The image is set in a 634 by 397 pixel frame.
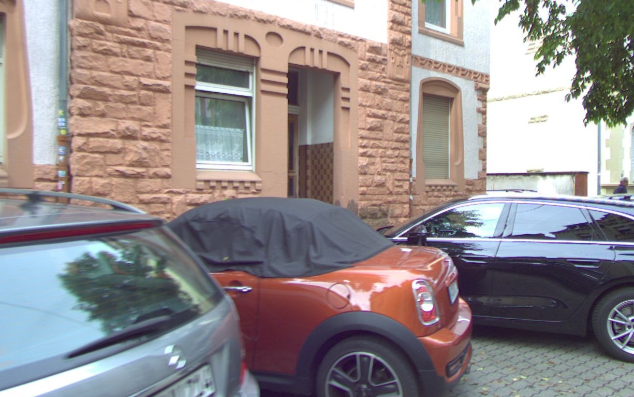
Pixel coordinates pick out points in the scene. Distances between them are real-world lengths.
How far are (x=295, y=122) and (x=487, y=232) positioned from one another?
6.49 meters

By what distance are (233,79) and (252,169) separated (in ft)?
5.21

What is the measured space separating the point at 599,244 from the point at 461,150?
26.4ft

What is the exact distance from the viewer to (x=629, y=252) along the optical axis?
4.70 metres

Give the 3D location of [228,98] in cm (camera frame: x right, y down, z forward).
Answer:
(-153, -167, 883)

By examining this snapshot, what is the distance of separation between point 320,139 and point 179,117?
349 centimetres

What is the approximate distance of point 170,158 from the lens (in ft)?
25.6

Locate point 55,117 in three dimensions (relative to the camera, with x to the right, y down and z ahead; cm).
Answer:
(-358, -107, 696)

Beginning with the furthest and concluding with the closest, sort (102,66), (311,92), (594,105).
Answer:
(594,105) → (311,92) → (102,66)

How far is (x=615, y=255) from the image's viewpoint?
4.67 meters

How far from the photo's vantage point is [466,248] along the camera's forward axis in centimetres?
517

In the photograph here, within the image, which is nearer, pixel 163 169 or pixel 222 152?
pixel 163 169

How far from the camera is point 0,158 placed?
22.2ft

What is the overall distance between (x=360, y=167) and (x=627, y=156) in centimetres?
1323

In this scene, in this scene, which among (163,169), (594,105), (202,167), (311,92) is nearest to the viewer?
(163,169)

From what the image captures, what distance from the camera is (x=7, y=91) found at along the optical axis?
6651mm

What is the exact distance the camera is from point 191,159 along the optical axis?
800 centimetres

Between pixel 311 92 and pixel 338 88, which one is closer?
pixel 338 88

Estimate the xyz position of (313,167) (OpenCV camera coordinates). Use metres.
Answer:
(-0.07, -0.62, 10.76)

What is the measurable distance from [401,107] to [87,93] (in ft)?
20.8

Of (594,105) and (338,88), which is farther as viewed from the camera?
(594,105)

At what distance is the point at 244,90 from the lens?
8864 millimetres

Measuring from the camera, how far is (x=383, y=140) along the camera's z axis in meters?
10.6
